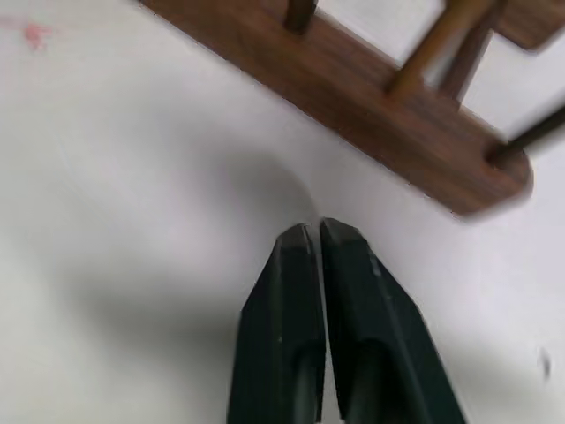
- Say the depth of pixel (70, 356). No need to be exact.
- 8 centimetres
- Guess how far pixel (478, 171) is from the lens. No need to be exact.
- 10 centimetres
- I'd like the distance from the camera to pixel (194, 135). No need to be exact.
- 11 centimetres
